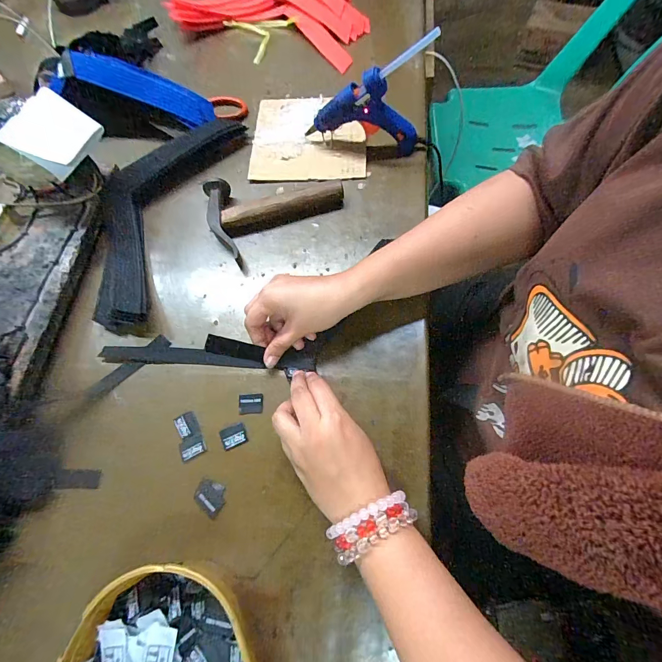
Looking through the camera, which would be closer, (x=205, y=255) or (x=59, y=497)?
(x=59, y=497)

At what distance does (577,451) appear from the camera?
7.76 inches

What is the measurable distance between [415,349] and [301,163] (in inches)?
11.70

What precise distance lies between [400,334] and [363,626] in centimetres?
25.4

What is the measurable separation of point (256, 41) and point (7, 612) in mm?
812

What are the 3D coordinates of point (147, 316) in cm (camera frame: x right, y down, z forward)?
(-20.5, -1.7, 39.0)

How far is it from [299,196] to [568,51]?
922mm

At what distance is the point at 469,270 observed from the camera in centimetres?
34.8

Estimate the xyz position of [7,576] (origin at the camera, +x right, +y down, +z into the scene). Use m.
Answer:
(-0.278, 0.210, 0.298)

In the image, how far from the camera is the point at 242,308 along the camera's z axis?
0.395 meters

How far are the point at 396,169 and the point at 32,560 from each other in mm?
562

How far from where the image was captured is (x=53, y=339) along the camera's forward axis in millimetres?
375

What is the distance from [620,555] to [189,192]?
52.3 centimetres

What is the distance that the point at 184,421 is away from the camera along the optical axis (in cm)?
34.4

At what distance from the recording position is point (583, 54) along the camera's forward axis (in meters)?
0.859

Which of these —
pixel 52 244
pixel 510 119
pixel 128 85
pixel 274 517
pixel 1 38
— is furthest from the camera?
pixel 510 119

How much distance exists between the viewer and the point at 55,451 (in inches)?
13.33

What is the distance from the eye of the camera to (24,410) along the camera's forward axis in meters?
0.339

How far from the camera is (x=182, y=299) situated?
1.321 ft

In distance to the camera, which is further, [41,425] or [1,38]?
[1,38]

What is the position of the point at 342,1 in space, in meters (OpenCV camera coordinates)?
(0.019, -0.560, 0.591)

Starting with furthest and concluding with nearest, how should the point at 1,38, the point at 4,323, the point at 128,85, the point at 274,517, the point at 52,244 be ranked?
the point at 1,38 → the point at 128,85 → the point at 52,244 → the point at 4,323 → the point at 274,517

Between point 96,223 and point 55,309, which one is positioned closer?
point 55,309
